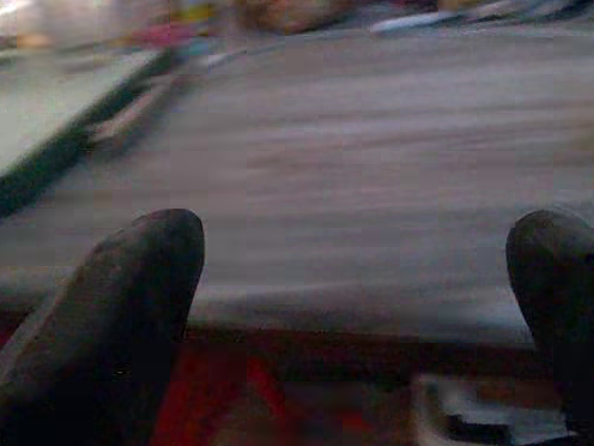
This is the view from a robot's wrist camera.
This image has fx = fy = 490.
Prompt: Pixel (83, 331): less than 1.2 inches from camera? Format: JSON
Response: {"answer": false}

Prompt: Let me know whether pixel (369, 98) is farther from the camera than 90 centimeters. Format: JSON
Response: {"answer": false}

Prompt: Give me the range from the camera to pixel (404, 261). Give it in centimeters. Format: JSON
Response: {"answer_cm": 22.2}

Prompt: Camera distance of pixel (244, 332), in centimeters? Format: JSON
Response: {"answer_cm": 20.6}

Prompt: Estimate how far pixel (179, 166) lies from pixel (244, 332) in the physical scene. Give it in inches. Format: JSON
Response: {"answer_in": 6.0}

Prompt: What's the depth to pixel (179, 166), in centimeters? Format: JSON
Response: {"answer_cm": 32.2}

